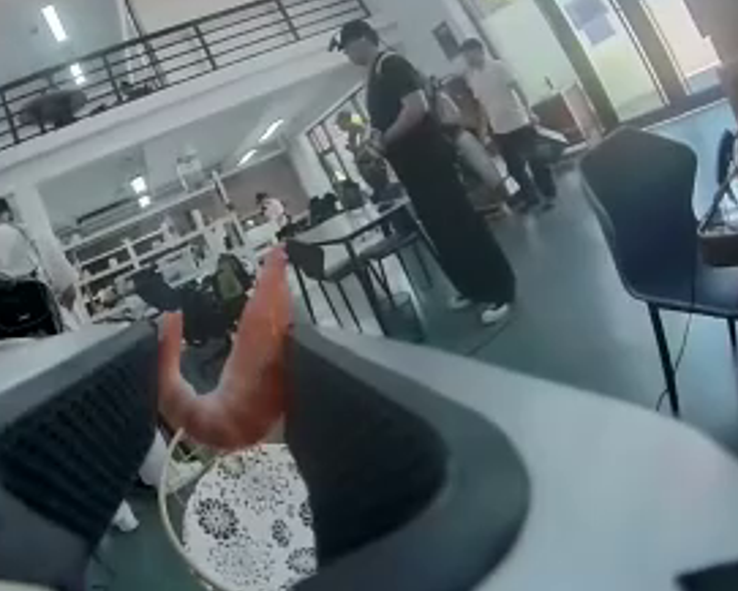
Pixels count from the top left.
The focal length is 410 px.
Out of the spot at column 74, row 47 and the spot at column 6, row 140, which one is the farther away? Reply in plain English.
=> Given the spot at column 74, row 47 and the spot at column 6, row 140, the farther one from the lens is the spot at column 74, row 47.
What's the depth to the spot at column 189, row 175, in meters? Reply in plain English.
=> Seen from the camera, the spot at column 189, row 175 lies at a depth of 4.16 meters.
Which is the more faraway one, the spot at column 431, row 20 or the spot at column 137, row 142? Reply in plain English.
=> Comparing how far the spot at column 431, row 20 and the spot at column 137, row 142 are from the camera, the farther is the spot at column 431, row 20.
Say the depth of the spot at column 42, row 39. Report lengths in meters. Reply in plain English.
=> From the viewpoint of this photo, the spot at column 42, row 39 is 3.46 meters away.
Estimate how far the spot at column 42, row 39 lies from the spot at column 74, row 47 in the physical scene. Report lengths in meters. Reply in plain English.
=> Measured in 3D, the distance from the spot at column 74, row 47 to the spot at column 42, row 39 is 0.52 meters.
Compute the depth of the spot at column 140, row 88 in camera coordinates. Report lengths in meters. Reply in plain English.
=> In camera coordinates, the spot at column 140, row 88 has a depth of 3.74 meters.
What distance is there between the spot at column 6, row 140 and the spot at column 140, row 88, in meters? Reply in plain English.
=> The spot at column 6, row 140 and the spot at column 140, row 88 are 1.70 meters apart.
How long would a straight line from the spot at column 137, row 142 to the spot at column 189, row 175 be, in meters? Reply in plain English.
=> The actual distance between the spot at column 137, row 142 and the spot at column 189, row 175 is close to 0.71 meters.
